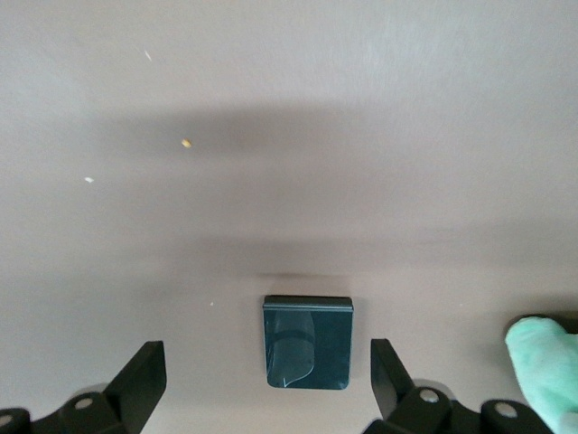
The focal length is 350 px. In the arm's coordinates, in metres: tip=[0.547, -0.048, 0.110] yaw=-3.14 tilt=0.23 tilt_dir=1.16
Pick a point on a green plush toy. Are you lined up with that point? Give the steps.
Green plush toy: pixel (543, 350)
Spot straight below the gripper: (289, 246)
Offset right in the image ≈ 0.178 m
Offset up in the image ≈ -0.054 m
Image right, in the arm's axes = (cos(yaw), sin(yaw)) = (cos(-3.14), sin(-3.14)) = (-1.000, -0.002)
Image up, in the arm's axes = (-sin(yaw), cos(yaw)) = (0.002, -1.000)
Move = offset right × image right + offset up × image up = 0.178 × (-1.000, -0.002) + (-0.054) × (0.002, -1.000) = (-0.178, 0.054) m
Goal = tip + move = (0.547, -0.048) + (-0.178, 0.054) = (0.369, 0.006) m
Length of the move = √((-0.178)² + 0.054²) = 0.186 m
Lined up (within 0.02 m)? 0.186 ≥ 0.02, so no
